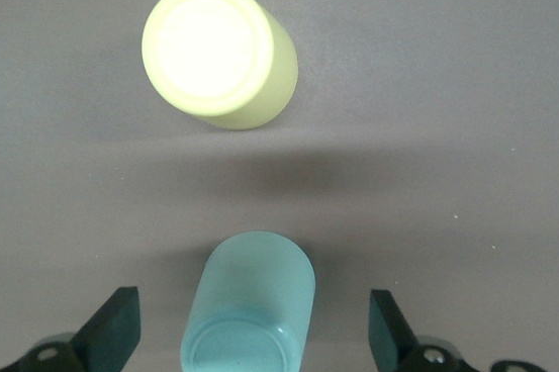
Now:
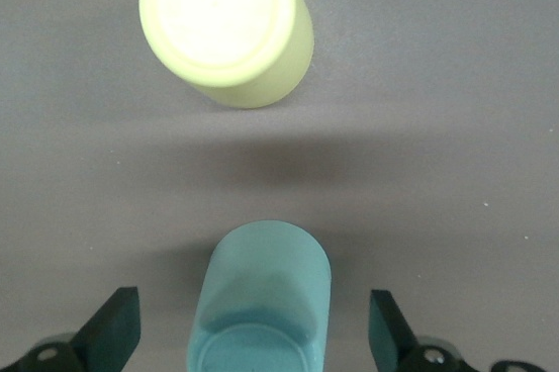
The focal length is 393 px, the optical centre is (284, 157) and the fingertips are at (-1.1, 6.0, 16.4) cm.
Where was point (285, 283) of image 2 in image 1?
[269, 287]
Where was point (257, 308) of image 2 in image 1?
[243, 308]
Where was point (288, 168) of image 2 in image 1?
[276, 183]
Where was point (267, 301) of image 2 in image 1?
[252, 302]
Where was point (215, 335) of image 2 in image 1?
[205, 331]
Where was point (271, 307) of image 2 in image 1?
[255, 308]
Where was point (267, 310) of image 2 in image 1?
[251, 310]
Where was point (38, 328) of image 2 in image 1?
[39, 326]
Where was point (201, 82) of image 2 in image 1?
[194, 112]
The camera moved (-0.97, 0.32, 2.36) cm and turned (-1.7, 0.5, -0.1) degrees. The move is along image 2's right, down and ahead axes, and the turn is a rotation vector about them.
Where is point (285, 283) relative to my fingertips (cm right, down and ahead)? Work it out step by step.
Match in image 1: (269, 287)
Lens distortion: small
With the camera's turn undone = (269, 287) rotated by (1.7, -0.5, 0.1) degrees = (266, 274)
Shift in x = 266 - 285 = -19 px
Pixels from centre = 266 - 284 = -18 px
Depth = (focal length * move right - pixels from centre * move ahead) / shift = (393 * (-0.97) - (-18) * 2.36) / (-19) = (-381.21 - (-42.48)) / (-19) = -338.73 / (-19) = 17.8 cm
Right of the camera = (x - centre x) * depth / focal length = (285 - 284) * 17.8 / 393 = 0.0 cm
Down from the camera = (y - centre y) * depth / focal length = (283 - 157) * 17.8 / 393 = 5.7 cm
From the fingertips = (right, down, depth) - fingertips = (0.0, 5.7, 17.8) - (-1.1, 6.0, 16.4) = (1.1, -0.3, 1.4) cm
Would closing now pinch that exact spot? maybe
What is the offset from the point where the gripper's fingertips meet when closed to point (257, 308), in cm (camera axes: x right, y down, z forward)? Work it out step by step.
Match in image 1: (243, 308)
Lens distortion: small
With the camera's turn undone = (243, 308) rotated by (1.7, -0.5, 0.1) degrees = (240, 295)
Shift in x = 240 - 257 = -17 px
Pixels from centre = 240 - 284 = -44 px
Depth = (focal length * move right - pixels from centre * move ahead) / shift = (393 * (-0.97) - (-44) * 2.36) / (-17) = (-381.21 - (-103.84)) / (-17) = -277.37 / (-17) = 16.3 cm
Right of the camera = (x - centre x) * depth / focal length = (257 - 284) * 16.3 / 393 = -1.1 cm
Down from the camera = (y - centre y) * depth / focal length = (308 - 157) * 16.3 / 393 = 6.3 cm
From the fingertips = (right, down, depth) - fingertips = (-1.1, 6.3, 16.3) - (-1.1, 6.0, 16.4) = (0.0, 0.3, -0.1) cm
Would closing now pinch that exact spot? yes
